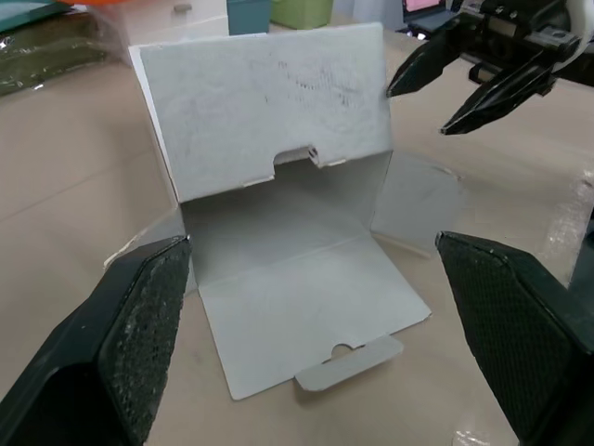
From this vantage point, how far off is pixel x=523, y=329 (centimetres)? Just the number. 6.7
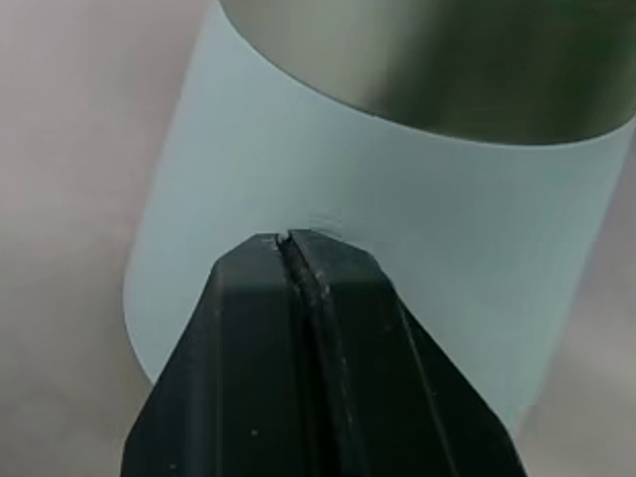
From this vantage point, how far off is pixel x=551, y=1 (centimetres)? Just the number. 9.4
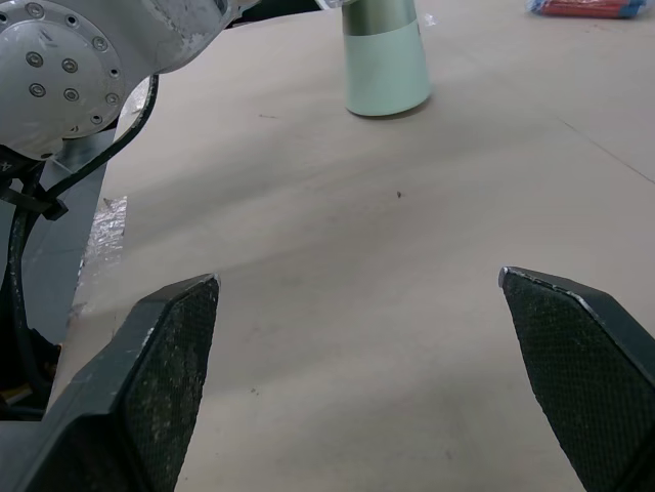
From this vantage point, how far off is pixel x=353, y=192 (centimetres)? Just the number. 28.6
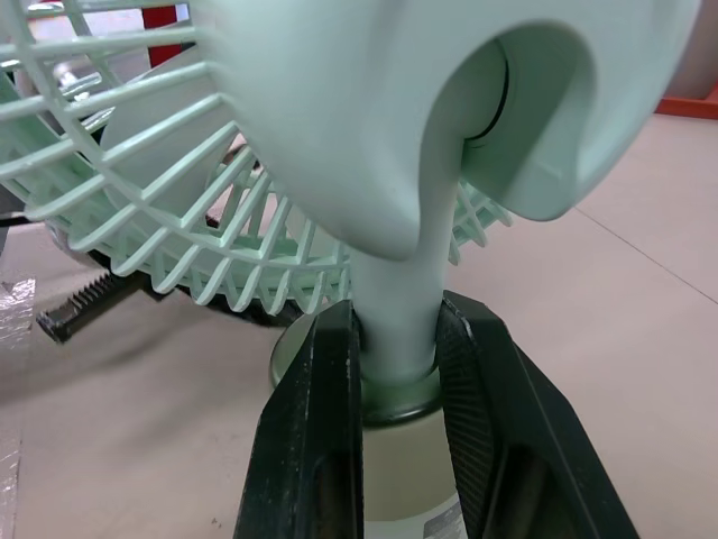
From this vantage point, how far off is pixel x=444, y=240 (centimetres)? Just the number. 7.6
